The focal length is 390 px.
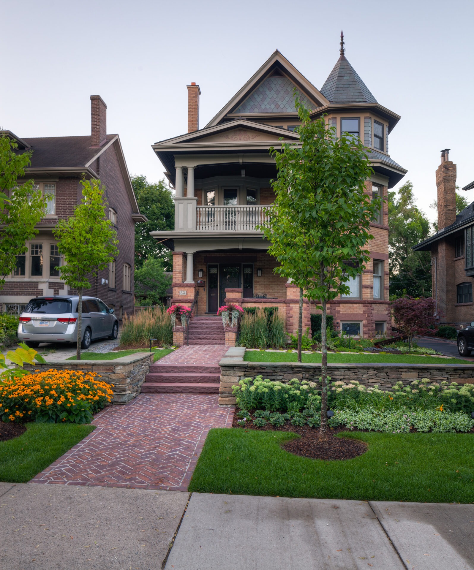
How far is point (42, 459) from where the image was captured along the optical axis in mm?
4711

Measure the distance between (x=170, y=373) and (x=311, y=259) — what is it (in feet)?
15.5

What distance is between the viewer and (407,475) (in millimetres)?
4344

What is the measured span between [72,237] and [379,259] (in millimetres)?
13191

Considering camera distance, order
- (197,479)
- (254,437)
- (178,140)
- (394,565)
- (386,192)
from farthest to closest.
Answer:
(386,192), (178,140), (254,437), (197,479), (394,565)

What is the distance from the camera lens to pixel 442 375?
7.53 m

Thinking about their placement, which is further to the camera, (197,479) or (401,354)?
(401,354)

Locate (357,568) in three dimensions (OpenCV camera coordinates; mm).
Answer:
(882, 2070, 2873)

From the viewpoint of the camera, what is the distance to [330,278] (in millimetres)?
5754

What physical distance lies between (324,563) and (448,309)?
25.7 meters

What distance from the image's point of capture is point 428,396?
6.77m

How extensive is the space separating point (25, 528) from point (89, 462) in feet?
4.76

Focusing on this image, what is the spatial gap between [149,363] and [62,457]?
4215 mm

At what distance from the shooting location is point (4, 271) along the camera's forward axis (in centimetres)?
773

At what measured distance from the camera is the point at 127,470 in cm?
454

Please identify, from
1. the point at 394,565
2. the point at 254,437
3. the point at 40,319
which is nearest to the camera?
the point at 394,565

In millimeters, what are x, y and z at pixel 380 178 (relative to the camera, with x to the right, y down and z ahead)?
(6504, -4826, 17781)

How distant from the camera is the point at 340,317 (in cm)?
1605

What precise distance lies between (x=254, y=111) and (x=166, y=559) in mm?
19355

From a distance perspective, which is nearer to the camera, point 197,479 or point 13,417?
point 197,479

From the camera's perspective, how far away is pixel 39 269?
19.5 meters

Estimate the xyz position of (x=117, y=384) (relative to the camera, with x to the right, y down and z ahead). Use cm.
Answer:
(-226, 187, 744)

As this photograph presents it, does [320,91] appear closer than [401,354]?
No
